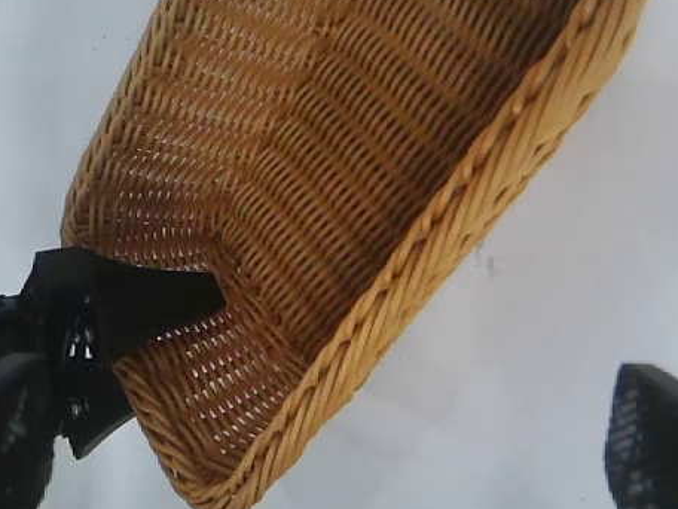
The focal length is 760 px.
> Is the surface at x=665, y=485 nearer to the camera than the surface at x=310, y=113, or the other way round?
surface at x=665, y=485
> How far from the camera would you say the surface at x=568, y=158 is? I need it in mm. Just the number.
297
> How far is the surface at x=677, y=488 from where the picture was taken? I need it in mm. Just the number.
104
